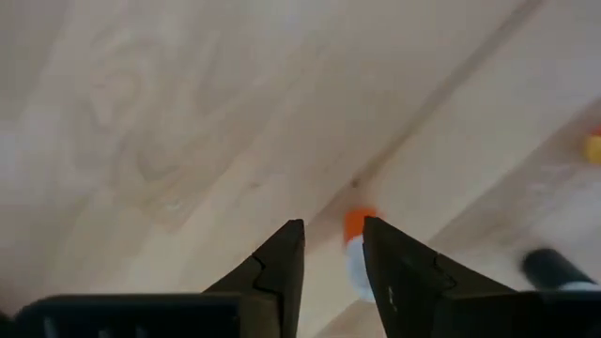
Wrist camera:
left or right of the gripper, the small bottle at (355, 216)? Tell me briefly.
Right, as far as I can tell.
The small bottle at (355, 216) — depth? Tell me briefly.
14.8cm or so.
